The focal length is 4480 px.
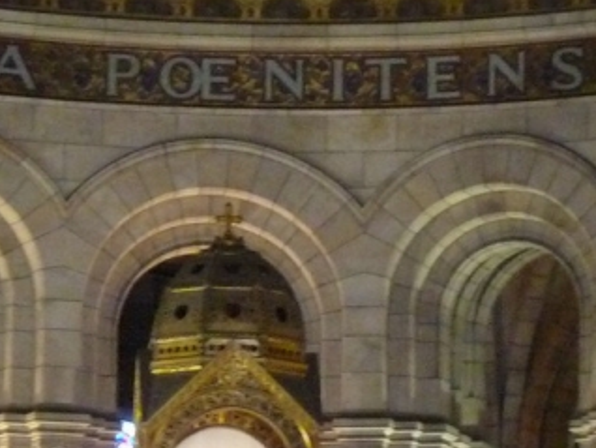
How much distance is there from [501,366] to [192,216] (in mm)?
5179

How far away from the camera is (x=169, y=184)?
44456 mm

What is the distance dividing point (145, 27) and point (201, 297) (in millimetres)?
5116

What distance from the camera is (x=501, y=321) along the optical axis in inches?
1911

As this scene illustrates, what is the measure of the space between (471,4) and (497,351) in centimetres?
532

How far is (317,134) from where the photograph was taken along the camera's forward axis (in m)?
44.6

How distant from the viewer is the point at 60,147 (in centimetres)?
4427

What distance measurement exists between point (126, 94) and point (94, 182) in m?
0.96

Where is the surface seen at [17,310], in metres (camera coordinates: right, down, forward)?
(-2.76, 0.85, 44.18)

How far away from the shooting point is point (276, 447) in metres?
39.4

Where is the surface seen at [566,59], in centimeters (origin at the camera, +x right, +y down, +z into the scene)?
(265, -162, 4410)

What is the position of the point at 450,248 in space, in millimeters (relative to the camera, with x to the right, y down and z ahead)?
(1522, 243, 44610)

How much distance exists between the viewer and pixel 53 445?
4380cm

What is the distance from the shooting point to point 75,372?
44089mm

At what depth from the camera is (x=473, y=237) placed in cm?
4458

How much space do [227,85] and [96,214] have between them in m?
1.87

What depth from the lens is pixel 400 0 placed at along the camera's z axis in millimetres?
44516

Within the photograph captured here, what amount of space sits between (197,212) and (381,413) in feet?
9.04
